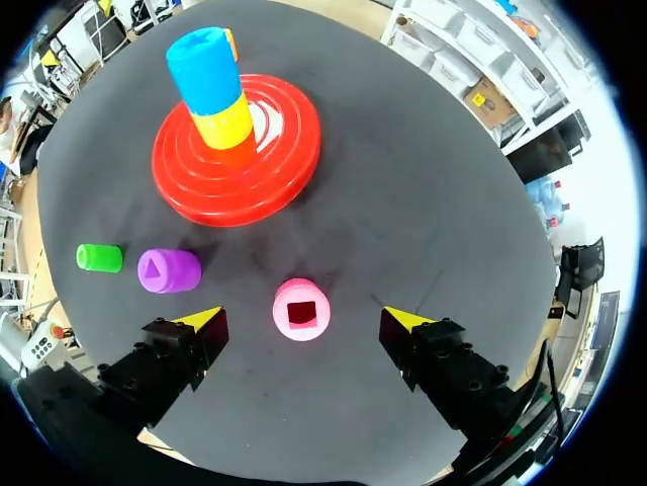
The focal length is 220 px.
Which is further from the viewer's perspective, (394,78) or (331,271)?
(394,78)

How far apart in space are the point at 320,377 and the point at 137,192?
258 millimetres

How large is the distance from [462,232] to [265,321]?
0.217 meters

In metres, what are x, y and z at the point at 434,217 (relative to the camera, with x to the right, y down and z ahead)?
(0.124, -0.020, 0.190)

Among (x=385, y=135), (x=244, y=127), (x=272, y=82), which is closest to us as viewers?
(x=244, y=127)

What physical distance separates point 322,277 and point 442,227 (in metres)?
0.132

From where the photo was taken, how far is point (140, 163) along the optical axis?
0.175 m

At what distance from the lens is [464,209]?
19.5 centimetres

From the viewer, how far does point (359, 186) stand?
0.619ft

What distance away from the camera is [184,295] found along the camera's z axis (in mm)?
160

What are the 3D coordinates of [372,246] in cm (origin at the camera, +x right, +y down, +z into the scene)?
(5.3, 0.9, 18.1)

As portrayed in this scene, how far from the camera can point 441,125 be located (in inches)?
8.35

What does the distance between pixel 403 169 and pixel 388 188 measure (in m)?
0.031

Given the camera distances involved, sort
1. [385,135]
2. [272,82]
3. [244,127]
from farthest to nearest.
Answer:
[385,135] > [272,82] > [244,127]

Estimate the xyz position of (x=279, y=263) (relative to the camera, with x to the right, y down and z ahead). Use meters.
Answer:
(-0.026, 0.022, 0.172)

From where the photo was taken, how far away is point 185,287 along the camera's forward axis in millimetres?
143

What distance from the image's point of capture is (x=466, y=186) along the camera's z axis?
20.0cm

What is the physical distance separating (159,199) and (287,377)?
20.6 centimetres

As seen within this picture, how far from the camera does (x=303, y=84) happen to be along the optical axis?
0.669 feet

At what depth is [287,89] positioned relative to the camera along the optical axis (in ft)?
0.575

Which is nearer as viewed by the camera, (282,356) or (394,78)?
(282,356)

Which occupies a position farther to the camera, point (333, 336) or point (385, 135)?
point (385, 135)

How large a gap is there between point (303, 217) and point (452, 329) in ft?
0.464
